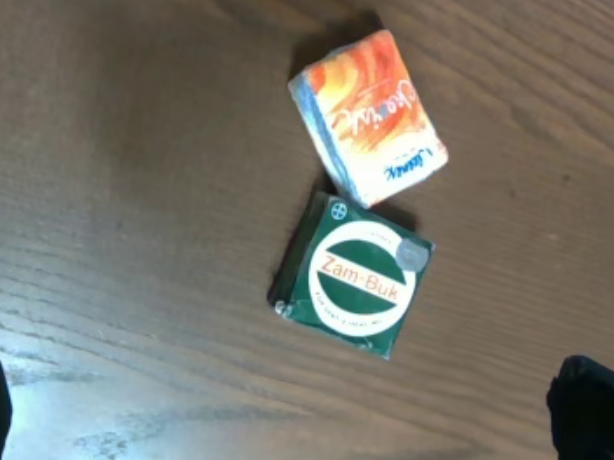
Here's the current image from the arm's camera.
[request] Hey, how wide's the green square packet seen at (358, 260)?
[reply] Something like 0.065m.
